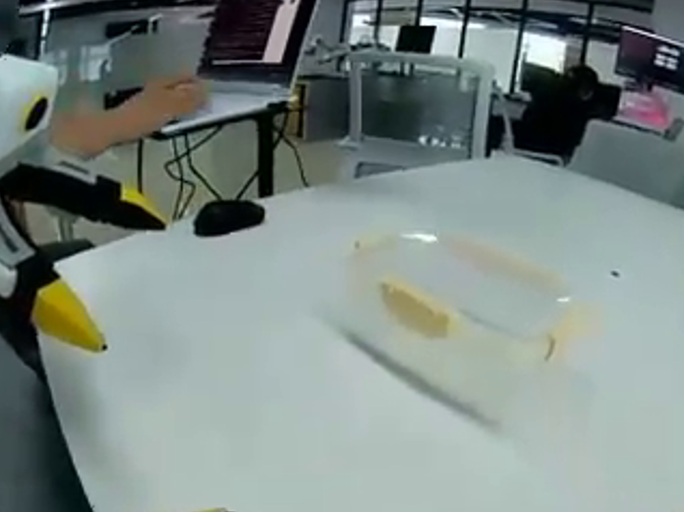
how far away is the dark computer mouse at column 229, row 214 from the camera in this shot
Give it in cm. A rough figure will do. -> It's about 59 centimeters away.
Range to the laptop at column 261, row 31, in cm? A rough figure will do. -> 78 centimeters or so.
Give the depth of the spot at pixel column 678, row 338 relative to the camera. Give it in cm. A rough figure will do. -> It's roughly 36 centimeters from the lens.
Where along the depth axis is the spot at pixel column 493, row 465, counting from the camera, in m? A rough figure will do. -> About 0.25 meters from the camera.
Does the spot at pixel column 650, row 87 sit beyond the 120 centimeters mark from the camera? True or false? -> True
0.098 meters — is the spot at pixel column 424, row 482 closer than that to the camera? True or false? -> False
